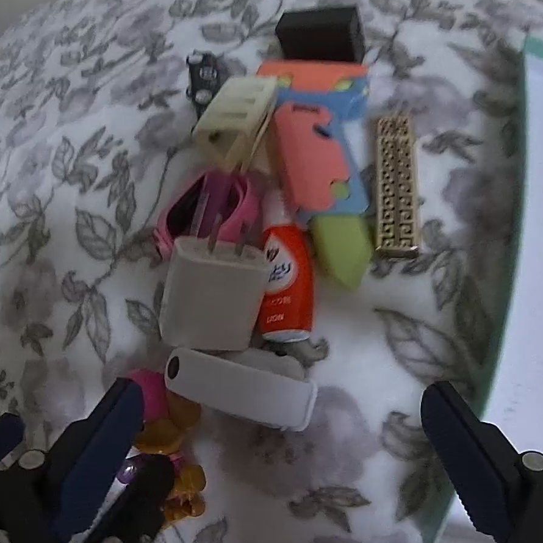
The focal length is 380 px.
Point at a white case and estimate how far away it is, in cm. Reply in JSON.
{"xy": [243, 387], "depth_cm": 13.8}
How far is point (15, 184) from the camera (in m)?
0.28
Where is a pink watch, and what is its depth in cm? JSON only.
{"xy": [212, 207], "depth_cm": 18.8}
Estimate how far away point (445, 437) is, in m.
0.09
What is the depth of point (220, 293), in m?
0.16
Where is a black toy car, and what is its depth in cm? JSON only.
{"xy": [203, 75], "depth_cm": 21.2}
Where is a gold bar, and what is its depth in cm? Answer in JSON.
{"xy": [395, 185], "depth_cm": 17.6}
